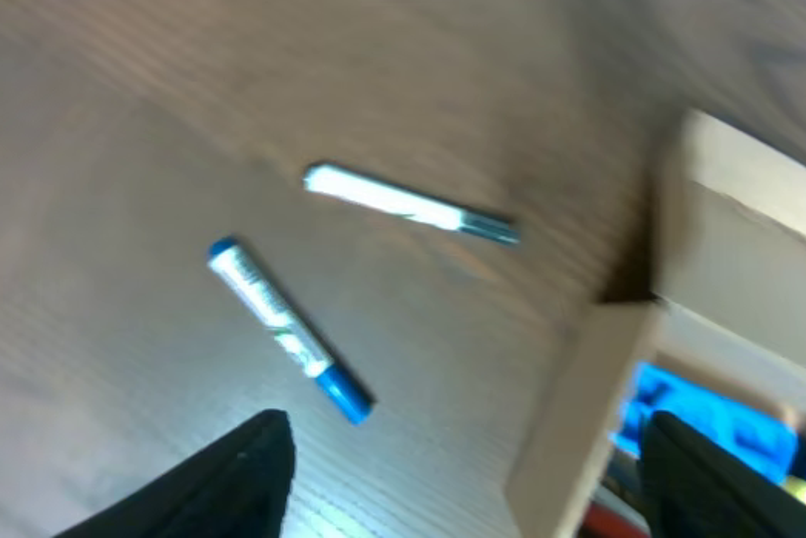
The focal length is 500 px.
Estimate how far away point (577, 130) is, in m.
0.340
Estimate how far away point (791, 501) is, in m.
0.062
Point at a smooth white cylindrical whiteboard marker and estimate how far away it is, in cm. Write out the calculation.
Pixel: (231, 262)
Endpoints: (214, 243), (368, 416)
Span in pixels = √((368 - 214)² + (416 - 243)²) = 232 px
Real span ≈ 14.0 cm
Depth = focal length · real span / span in pixels = 500 · 14.0 / 232 = 30.2 cm
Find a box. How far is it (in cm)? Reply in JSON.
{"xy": [795, 316], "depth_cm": 26.4}
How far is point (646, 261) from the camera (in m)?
0.338
